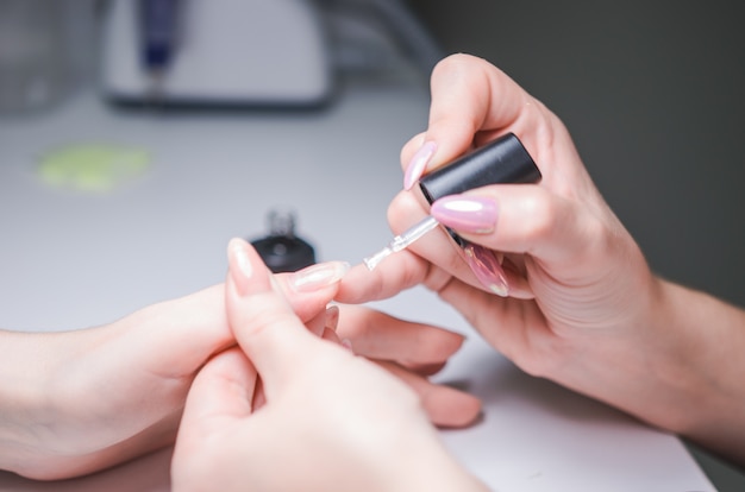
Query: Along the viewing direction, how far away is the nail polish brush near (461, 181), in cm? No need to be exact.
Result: 31 centimetres or so.
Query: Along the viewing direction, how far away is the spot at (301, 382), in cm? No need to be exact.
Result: 27 centimetres or so.
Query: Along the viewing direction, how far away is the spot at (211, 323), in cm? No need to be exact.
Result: 31 centimetres or so.
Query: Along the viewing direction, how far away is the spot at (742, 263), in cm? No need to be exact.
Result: 45 centimetres or so.
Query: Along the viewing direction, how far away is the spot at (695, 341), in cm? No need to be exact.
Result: 36 centimetres or so.
